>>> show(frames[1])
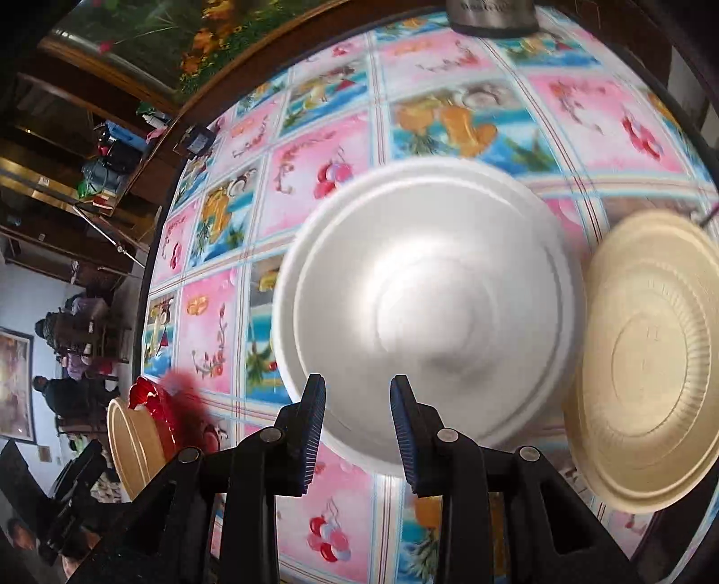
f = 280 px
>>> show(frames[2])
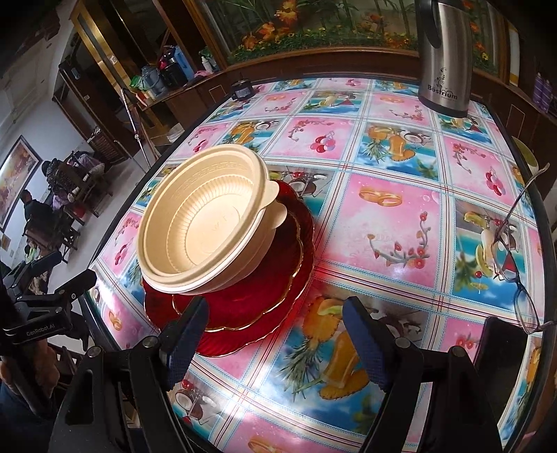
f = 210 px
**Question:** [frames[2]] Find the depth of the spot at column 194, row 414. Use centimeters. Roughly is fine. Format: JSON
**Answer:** {"result_cm": 16}

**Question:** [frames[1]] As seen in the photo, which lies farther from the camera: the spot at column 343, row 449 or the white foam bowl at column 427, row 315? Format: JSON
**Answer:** {"result": "white foam bowl at column 427, row 315"}

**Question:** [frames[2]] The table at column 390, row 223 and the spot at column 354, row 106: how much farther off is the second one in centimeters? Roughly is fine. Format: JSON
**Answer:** {"result_cm": 15}

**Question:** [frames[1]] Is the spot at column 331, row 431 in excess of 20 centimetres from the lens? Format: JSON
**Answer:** {"result": false}

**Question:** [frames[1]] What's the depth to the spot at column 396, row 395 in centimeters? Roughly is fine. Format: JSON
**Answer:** {"result_cm": 10}

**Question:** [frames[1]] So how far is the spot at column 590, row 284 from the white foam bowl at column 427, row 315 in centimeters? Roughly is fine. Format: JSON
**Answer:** {"result_cm": 11}

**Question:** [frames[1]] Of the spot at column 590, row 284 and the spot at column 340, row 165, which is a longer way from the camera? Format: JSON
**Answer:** {"result": "spot at column 340, row 165"}

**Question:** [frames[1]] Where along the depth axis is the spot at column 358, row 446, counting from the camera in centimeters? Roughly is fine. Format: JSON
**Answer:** {"result_cm": 12}

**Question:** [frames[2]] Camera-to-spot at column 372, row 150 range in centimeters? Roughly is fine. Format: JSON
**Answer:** {"result_cm": 28}

